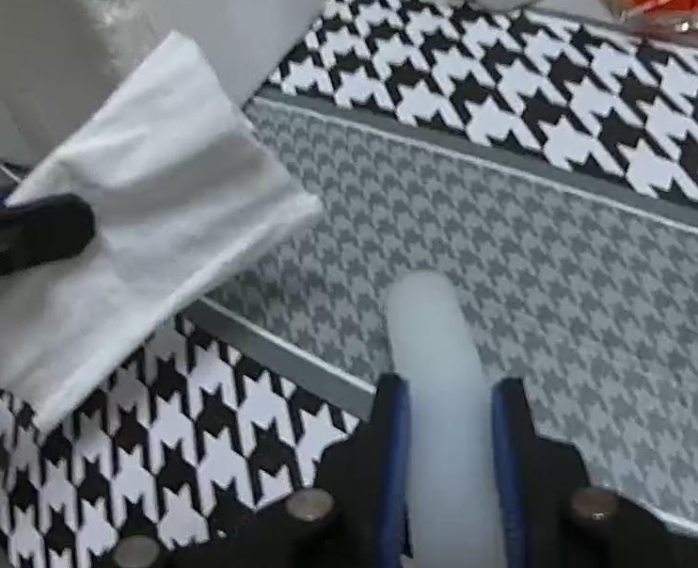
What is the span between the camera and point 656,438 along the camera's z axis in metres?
0.144

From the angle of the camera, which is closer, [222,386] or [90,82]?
[222,386]

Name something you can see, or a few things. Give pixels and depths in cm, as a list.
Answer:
- pale foam cylinder [439,359]: 12.5 cm

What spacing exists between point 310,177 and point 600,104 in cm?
13.3

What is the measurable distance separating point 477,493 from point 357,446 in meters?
0.028

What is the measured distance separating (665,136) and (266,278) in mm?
174

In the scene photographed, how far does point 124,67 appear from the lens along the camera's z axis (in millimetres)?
203

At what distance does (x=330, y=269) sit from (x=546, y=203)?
0.083m

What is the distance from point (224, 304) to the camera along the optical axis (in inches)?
8.23

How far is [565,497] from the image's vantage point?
0.078 meters

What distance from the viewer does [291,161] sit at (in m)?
0.249

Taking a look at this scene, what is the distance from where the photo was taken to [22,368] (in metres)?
0.159

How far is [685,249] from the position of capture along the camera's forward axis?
0.583ft

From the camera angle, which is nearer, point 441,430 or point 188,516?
point 441,430

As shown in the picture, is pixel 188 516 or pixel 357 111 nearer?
pixel 188 516

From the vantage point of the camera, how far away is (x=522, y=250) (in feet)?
0.638

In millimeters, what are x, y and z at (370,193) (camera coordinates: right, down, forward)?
(8, -36, 227)

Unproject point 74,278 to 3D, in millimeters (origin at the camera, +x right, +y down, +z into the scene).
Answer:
(-82, 0, 158)
